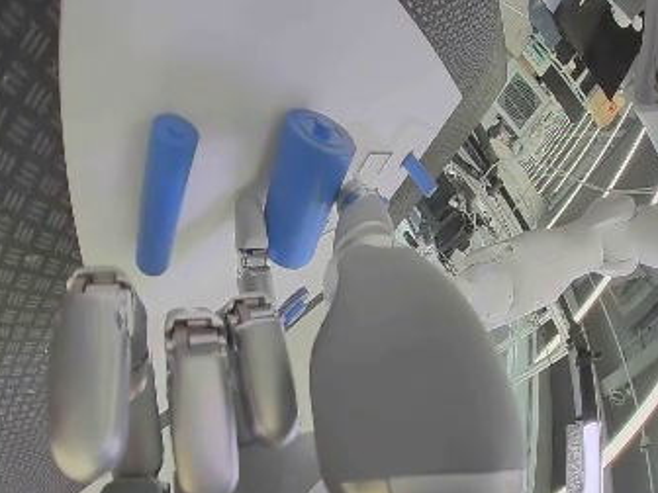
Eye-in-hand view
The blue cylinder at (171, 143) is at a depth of 6.4 centimeters.
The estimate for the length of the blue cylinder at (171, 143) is 4.8 centimeters.
